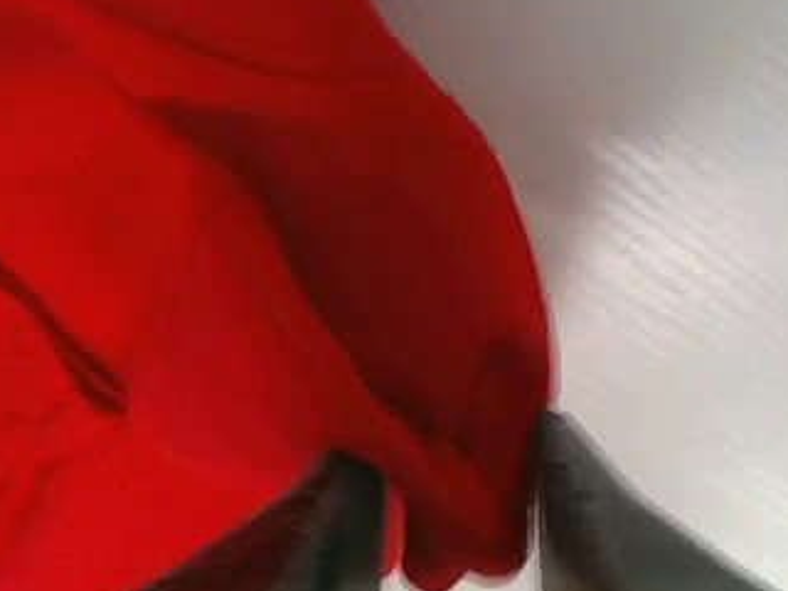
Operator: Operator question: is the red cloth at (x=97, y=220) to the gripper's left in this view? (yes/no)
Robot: Yes
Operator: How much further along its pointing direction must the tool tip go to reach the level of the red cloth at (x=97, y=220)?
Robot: 0.033 m
